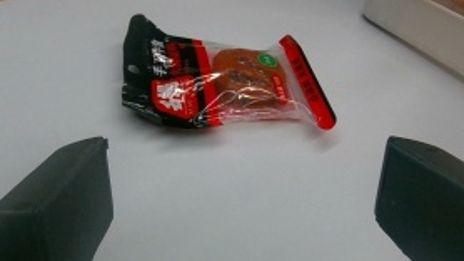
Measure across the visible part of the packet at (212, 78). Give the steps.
Real size ≈ 15.1 cm
Edges: (124, 66), (322, 93)
Apparent size = √((322 - 124)² + (93 - 66)²) = 200 px
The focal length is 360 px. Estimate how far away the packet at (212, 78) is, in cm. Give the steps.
Distance = focal length · real size / apparent size = 360 · 15.1 / 200 = 27.2 cm
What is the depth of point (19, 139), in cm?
22.7
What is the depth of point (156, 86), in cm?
26.7
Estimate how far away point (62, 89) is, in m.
0.263
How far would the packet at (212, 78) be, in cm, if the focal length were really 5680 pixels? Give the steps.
Distance = focal length · real size / apparent size = 5680 · 15.1 / 200 = 428.8 cm
